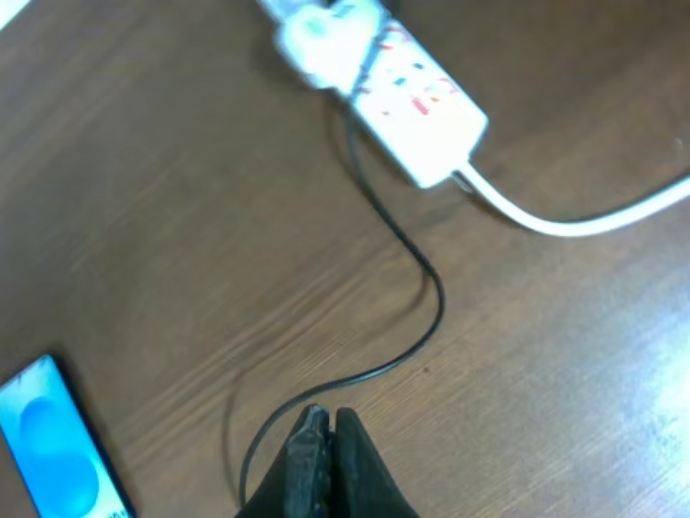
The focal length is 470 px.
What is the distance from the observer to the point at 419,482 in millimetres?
326

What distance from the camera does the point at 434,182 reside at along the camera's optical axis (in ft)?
1.120

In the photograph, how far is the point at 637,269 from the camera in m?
0.317

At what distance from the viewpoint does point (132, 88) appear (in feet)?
1.339

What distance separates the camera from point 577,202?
328 millimetres

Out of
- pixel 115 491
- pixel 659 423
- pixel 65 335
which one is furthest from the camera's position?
pixel 65 335

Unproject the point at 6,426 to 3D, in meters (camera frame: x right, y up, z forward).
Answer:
(-0.286, -0.141, 0.383)

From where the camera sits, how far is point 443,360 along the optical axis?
33.3cm

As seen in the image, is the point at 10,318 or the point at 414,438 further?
the point at 10,318

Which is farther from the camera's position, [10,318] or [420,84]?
[10,318]

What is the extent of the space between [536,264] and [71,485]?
39.9 cm

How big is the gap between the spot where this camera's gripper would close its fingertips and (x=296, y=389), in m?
0.265

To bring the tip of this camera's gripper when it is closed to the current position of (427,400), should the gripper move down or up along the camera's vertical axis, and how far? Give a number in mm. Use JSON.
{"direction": "down", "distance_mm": 66}

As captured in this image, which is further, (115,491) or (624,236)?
(115,491)

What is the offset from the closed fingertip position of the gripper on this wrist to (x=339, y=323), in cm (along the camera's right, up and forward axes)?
(-0.1, -1.3, 25.4)

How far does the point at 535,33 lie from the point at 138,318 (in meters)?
0.381

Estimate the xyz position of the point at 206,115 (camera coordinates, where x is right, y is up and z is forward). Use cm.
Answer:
(-11.7, 12.1, 39.1)

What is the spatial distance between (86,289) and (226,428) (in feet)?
0.559

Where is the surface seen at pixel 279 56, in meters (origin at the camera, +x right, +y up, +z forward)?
(-0.054, 0.167, 0.384)

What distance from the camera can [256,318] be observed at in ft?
1.187

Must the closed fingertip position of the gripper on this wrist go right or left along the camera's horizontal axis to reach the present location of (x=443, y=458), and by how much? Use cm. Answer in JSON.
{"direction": "right", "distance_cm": 7.1}

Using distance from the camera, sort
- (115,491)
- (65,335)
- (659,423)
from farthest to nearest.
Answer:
(65,335) > (115,491) > (659,423)

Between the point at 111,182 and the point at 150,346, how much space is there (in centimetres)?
14.8

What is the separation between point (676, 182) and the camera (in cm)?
31.8

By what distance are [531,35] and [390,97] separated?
0.386 feet

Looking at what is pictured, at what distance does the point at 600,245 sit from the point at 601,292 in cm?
3.3

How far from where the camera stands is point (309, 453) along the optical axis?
7.1 cm
